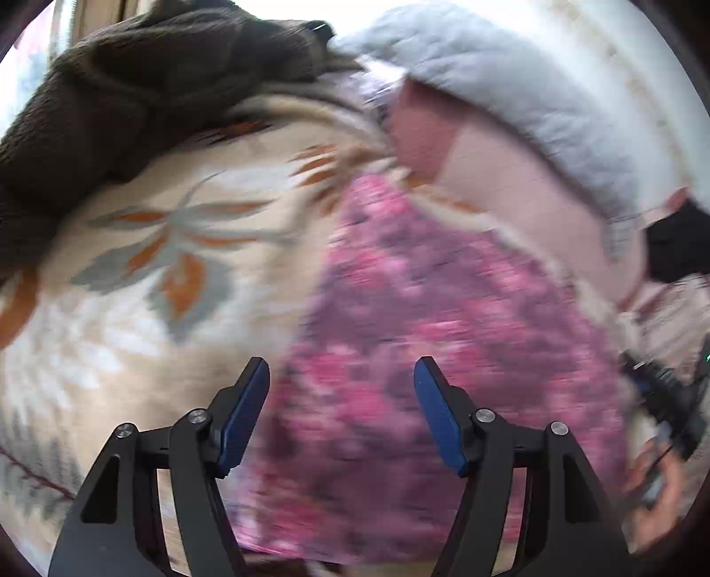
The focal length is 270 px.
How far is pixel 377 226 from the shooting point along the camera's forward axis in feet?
0.664

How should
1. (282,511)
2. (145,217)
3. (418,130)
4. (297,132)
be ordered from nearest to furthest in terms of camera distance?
(282,511)
(145,217)
(297,132)
(418,130)

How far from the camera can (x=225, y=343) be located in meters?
0.122

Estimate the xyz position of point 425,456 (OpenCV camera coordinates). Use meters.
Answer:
(0.040, 0.083, 0.116)

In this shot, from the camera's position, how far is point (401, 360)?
5.62 inches

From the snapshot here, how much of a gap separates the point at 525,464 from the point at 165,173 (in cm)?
29.1

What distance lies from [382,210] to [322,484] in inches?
7.72

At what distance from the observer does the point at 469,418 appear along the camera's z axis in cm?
7.4

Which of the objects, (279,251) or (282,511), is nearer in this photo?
(282,511)

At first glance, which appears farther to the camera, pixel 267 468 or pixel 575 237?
pixel 575 237

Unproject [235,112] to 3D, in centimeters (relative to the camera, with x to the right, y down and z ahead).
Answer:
(-12.3, -19.9, 23.8)

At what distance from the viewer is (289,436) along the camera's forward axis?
11.0 centimetres

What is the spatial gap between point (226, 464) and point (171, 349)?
0.070 metres

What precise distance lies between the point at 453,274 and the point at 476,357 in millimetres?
73

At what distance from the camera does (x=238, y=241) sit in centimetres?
16.3

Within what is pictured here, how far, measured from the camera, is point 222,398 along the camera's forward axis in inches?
3.22

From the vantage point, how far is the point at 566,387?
0.617ft

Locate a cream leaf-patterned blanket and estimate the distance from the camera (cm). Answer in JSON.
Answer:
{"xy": [132, 284], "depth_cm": 12.0}

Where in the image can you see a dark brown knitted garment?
[124, 97]
